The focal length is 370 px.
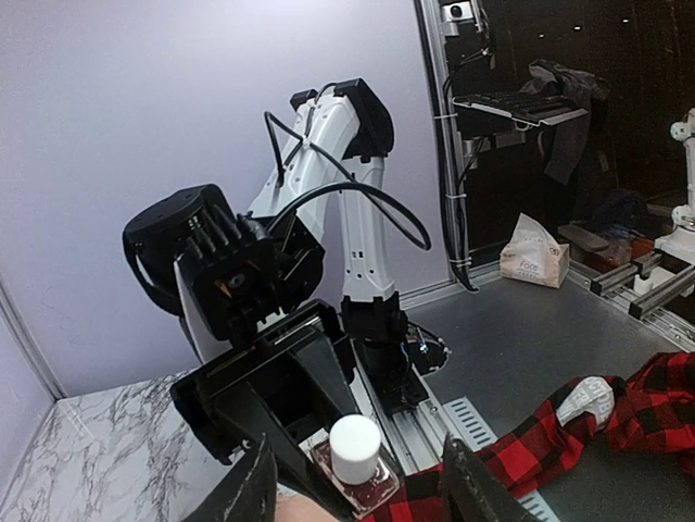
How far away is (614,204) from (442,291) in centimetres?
106.4

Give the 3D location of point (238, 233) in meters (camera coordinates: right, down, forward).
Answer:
(-0.042, -0.013, 0.127)

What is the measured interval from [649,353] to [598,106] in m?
1.171

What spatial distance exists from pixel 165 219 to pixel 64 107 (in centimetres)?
58.6

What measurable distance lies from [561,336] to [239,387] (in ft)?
1.894

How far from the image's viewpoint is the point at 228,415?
14.8 cm

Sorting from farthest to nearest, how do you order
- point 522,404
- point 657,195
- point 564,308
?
point 657,195, point 564,308, point 522,404

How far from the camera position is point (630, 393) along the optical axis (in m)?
0.315

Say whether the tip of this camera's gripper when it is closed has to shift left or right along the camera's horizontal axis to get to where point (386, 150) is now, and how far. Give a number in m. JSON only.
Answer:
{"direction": "right", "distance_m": 0.040}

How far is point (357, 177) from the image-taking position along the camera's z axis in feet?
1.501

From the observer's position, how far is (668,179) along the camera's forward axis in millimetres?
2394

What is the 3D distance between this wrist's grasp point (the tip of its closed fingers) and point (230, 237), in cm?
8.5

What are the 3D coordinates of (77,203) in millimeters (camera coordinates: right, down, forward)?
(-532, -124, 561)

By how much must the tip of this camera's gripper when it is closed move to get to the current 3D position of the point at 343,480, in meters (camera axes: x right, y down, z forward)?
(-0.005, 0.022, 0.023)

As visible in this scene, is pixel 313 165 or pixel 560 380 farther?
pixel 560 380

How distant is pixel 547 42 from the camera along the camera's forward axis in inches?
75.30

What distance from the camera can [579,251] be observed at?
43.58 inches

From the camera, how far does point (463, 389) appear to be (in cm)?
50.9

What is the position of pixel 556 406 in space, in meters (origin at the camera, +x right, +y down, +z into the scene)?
(0.248, 0.169, 0.382)

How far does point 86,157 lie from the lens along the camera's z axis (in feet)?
1.761

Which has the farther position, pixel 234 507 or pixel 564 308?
pixel 564 308

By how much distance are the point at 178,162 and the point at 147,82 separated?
0.164 m

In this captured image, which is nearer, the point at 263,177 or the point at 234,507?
the point at 234,507

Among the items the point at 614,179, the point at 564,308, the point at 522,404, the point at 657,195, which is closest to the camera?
the point at 522,404

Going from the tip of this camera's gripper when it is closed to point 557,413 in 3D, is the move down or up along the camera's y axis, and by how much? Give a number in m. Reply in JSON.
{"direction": "down", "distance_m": 0.117}

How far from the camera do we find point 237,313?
146mm

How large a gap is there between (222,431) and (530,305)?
646 mm
